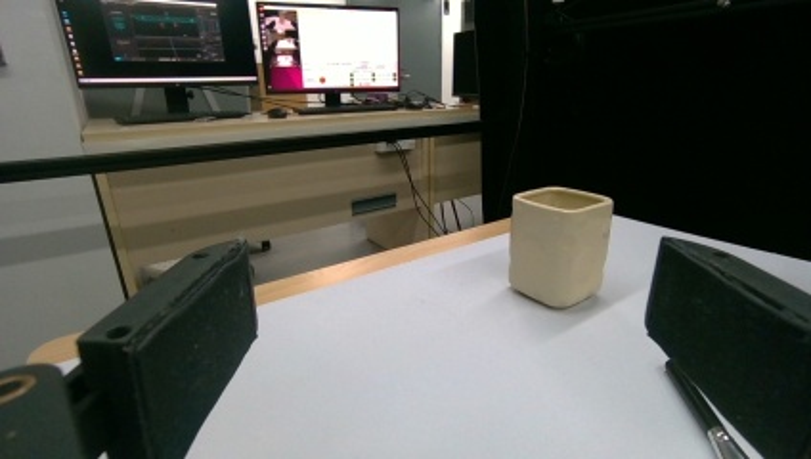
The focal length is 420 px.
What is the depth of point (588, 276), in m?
0.42
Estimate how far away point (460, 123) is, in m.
1.49
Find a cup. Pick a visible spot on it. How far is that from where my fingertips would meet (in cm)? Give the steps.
Where the fingertips would meet: at (441, 257), depth ≈ 11.4 cm
Cup: at (561, 215), depth ≈ 38.9 cm
Ahead = object depth - fingertip depth = 38.9 - 11.4 = 27.5 cm
Right of the fingertips ≈ 13.6 cm
Down from the fingertips ≈ -2.1 cm
Distance = √(ahead² + right² + down²) = √(27.5² + 13.6² + (-2.1)²) = 30.8 cm
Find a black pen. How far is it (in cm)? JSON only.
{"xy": [720, 437], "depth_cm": 26.1}
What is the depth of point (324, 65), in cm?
180.8
